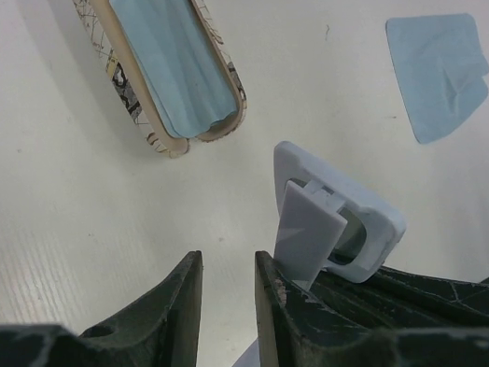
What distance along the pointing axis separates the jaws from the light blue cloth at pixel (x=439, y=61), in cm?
30.6 cm along the approach axis.
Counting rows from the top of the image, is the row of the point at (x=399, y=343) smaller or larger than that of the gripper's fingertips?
The row number is larger for the point at (x=399, y=343).
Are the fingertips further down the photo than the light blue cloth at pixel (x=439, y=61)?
Yes.
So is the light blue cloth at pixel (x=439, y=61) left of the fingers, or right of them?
I'd say right.
